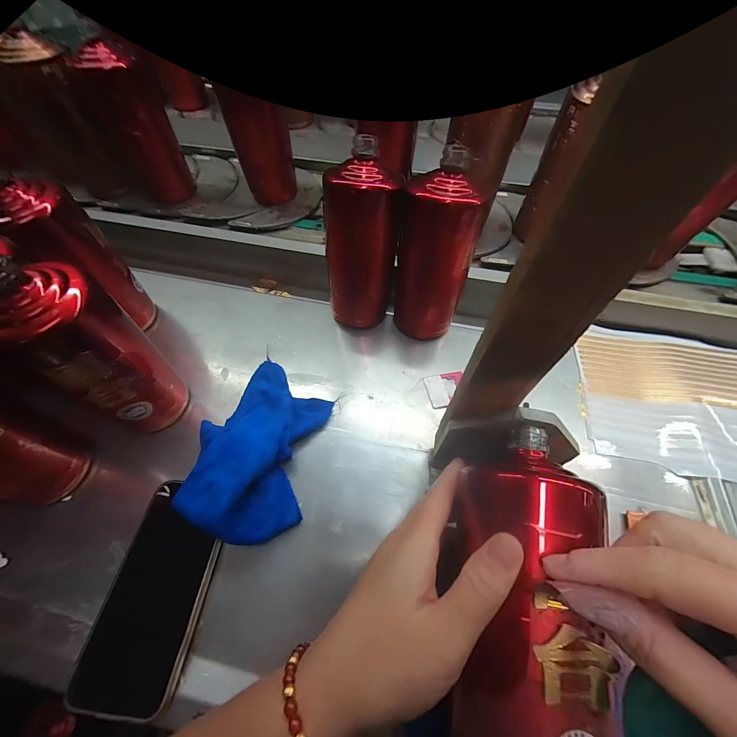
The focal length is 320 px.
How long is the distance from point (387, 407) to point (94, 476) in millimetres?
317

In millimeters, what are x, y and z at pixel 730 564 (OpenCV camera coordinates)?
(144, 78, 128)

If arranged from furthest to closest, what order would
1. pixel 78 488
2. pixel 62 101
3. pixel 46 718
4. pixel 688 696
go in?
1. pixel 46 718
2. pixel 62 101
3. pixel 78 488
4. pixel 688 696

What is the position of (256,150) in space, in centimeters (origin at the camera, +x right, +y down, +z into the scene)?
(-15.2, -29.6, 43.7)

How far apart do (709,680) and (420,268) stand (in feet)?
1.108

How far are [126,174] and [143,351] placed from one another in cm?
37.1

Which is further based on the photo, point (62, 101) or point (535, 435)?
point (62, 101)

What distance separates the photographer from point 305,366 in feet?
1.304

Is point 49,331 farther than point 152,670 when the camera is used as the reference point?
No

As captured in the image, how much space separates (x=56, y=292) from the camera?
226mm

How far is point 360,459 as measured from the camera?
0.334 metres

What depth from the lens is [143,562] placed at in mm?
277

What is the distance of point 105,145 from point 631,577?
0.702 meters

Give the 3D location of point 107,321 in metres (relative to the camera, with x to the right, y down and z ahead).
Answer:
(-0.214, -0.039, 0.264)

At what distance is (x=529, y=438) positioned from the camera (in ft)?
0.723

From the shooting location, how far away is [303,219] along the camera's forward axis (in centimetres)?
49.0

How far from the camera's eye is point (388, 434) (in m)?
0.350

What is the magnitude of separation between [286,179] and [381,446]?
0.422 m

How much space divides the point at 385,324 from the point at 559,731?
14.77 inches

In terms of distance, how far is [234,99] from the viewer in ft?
1.243

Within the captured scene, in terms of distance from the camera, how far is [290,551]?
0.290 m

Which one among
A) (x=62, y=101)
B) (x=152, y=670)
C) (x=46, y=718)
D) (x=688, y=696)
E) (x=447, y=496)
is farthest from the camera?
(x=46, y=718)

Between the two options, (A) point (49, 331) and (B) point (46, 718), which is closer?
(A) point (49, 331)
